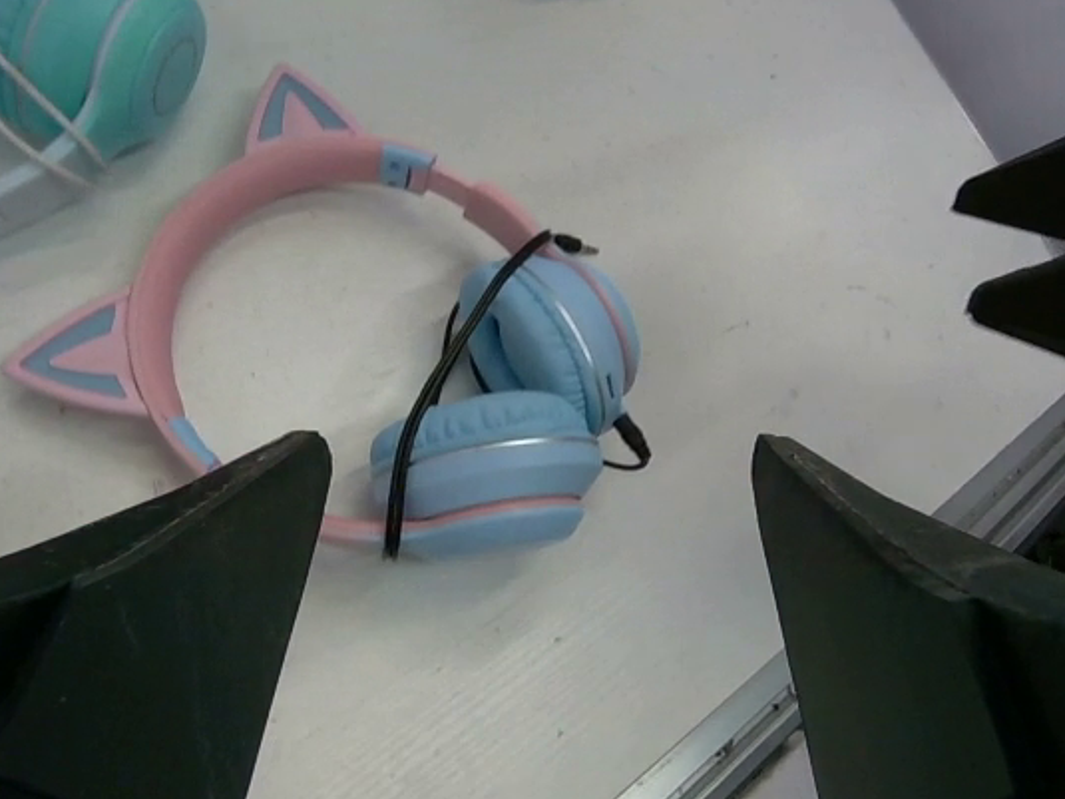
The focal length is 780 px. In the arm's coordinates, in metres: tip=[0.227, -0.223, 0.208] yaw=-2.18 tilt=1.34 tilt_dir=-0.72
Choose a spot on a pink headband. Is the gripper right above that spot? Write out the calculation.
Pink headband: at (104, 357)
Where the gripper would land: (330, 589)
Offset right in the image ~ -0.096 m
Offset up in the image ~ 0.073 m
Image right, in the arm's axes = (cos(yaw), sin(yaw)) = (cos(-2.18), sin(-2.18)) = (-0.572, -0.820)
Image up, in the arm's axes = (-sin(yaw), cos(yaw)) = (0.820, -0.572)
Move = offset right * image right + offset up * image up = -0.096 * (-0.572, -0.820) + 0.073 * (0.820, -0.572) = (0.115, 0.037) m
Target = tip + move = (0.227, -0.223) + (0.115, 0.037) = (0.342, -0.186) m
Distance to move = sqrt(0.115**2 + 0.037**2) = 0.121 m
Lined up (within 0.02 m)? 0.121 >= 0.02, so no
